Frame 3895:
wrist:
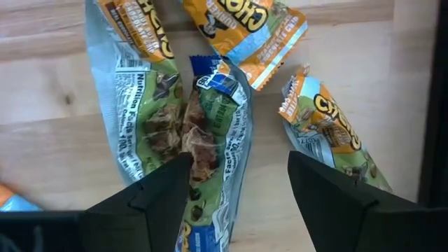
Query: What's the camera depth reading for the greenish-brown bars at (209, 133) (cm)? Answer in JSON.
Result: {"value_cm": 10.8}
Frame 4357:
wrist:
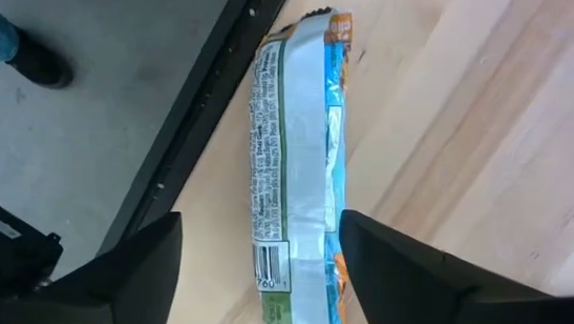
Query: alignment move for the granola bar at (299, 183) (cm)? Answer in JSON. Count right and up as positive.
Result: {"right_cm": 1.1, "up_cm": 1.1}
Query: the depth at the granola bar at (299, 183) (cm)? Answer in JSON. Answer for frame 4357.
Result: {"value_cm": 11.7}
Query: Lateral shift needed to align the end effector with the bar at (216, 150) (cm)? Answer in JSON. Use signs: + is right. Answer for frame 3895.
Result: {"right_cm": -1.4}
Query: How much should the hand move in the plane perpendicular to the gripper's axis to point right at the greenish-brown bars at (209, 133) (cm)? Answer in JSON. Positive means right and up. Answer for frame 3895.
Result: {"right_cm": -1.7, "up_cm": 1.4}
